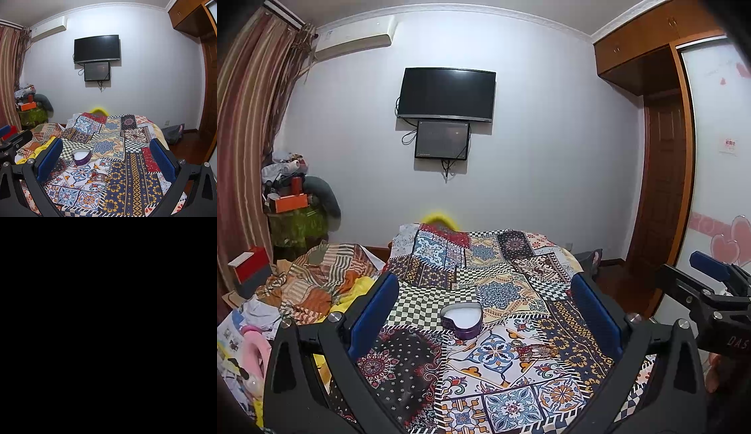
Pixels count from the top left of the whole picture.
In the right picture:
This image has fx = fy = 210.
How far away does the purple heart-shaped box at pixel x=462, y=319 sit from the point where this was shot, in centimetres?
The camera is 41.6cm from the purple heart-shaped box at pixel x=462, y=319.

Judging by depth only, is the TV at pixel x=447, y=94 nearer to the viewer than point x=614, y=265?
Yes.

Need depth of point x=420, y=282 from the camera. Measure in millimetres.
Its depth is about 603mm.

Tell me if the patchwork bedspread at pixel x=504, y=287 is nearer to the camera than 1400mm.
Yes.

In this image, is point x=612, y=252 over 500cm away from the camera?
No.

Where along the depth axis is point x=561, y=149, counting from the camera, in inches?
64.5in from the camera.

